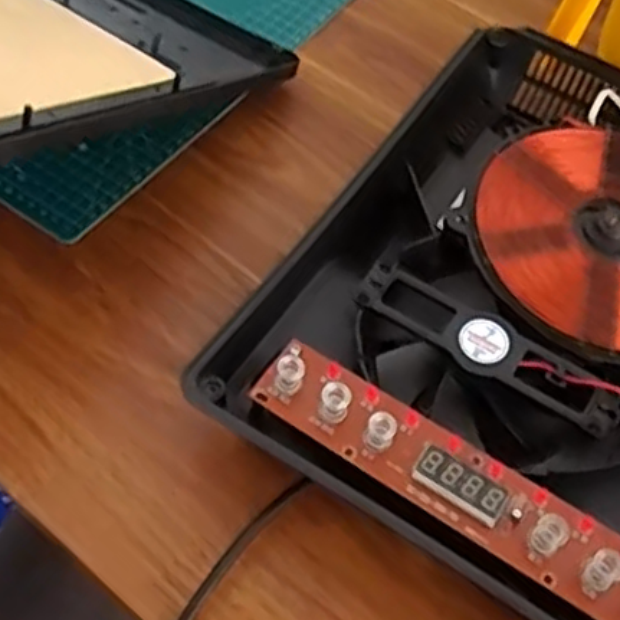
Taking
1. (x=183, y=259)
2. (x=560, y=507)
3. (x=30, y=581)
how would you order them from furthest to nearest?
(x=30, y=581) > (x=183, y=259) > (x=560, y=507)

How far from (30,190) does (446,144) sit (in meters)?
0.26

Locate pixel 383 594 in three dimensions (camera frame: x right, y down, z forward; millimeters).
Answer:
(35, 134, 413)

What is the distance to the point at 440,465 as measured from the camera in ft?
1.28

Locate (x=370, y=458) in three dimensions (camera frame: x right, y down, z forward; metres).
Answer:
(0.028, 0.068, 0.399)

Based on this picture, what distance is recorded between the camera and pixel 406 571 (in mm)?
418

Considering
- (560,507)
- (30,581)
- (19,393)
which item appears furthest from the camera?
(30,581)

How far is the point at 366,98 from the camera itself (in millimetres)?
617

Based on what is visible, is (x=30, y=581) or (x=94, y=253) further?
(x=30, y=581)

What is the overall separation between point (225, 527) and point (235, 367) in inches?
3.09

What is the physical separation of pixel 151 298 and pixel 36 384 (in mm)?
80

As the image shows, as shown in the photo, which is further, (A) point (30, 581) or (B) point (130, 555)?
(A) point (30, 581)

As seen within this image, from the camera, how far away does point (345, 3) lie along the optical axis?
2.139ft

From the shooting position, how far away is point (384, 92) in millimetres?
625

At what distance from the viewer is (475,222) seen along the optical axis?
0.47 metres

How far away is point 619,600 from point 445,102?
0.30 meters

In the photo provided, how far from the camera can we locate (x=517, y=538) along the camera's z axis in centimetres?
38.3

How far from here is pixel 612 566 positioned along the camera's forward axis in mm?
364

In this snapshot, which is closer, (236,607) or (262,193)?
(236,607)

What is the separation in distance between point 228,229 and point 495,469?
0.761ft

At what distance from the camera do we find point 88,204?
52.8 cm

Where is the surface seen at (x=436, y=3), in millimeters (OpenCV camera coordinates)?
(100, -243, 668)

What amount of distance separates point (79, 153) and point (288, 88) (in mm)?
152
